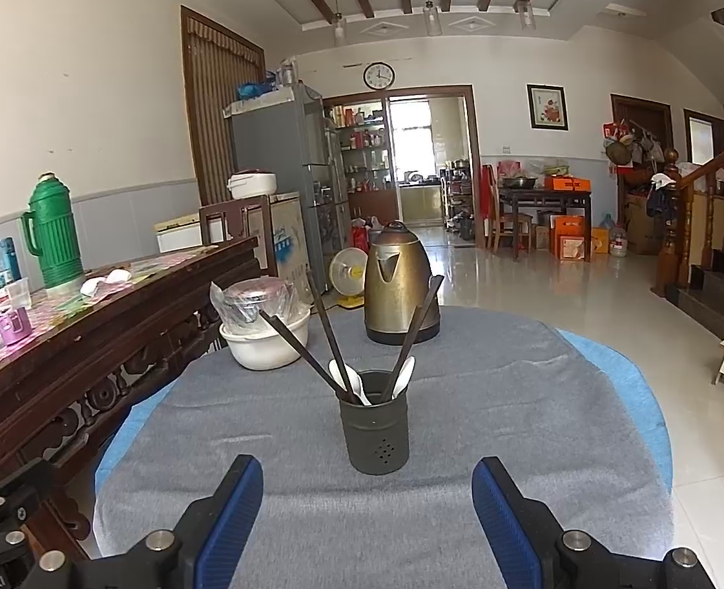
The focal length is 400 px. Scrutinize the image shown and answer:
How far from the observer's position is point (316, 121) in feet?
11.106

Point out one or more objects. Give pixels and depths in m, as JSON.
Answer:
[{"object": "round table", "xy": [487, 579], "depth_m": 0.272}, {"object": "dark cup", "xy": [375, 422], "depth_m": 0.411}, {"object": "white bowl", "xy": [267, 343], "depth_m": 0.711}, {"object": "gold kettle", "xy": [400, 295], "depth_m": 0.759}]

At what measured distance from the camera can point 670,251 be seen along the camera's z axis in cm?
249.4

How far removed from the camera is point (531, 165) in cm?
436.4

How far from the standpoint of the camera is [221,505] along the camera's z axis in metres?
0.086

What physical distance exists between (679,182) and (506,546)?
334.2 centimetres

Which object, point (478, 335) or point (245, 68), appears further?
point (245, 68)

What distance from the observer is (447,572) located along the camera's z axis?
0.288 metres

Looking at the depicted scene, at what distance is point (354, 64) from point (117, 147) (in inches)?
135.41

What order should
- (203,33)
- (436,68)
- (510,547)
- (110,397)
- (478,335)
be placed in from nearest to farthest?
(510,547) → (110,397) → (478,335) → (203,33) → (436,68)

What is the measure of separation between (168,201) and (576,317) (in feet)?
9.043

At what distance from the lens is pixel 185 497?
408mm

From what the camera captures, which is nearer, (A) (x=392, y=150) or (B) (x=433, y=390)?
(B) (x=433, y=390)

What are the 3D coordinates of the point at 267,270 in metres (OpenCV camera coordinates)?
(-0.452, -0.121, 1.881)

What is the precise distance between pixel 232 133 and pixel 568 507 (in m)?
3.431

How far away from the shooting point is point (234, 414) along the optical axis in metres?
0.591

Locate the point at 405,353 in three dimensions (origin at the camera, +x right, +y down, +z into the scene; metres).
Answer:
(0.047, 0.063, 0.426)

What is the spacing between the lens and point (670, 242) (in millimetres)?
2494
